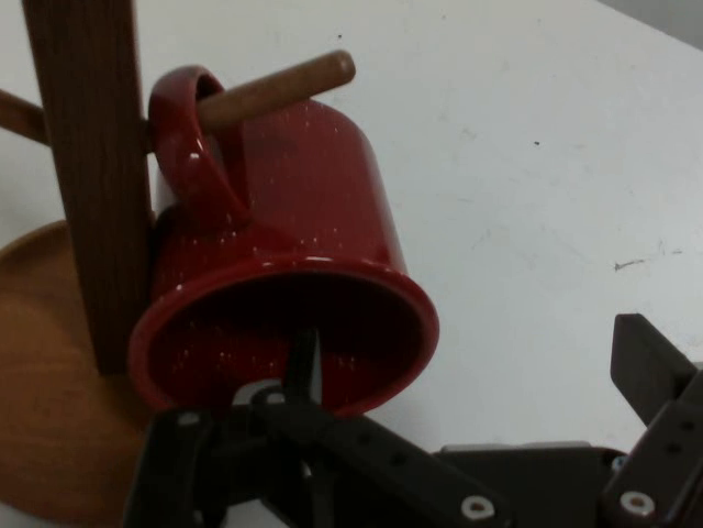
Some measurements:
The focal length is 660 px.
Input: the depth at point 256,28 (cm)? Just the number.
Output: 43.4
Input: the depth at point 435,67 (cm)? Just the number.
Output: 44.8
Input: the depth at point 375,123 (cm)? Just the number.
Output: 39.8
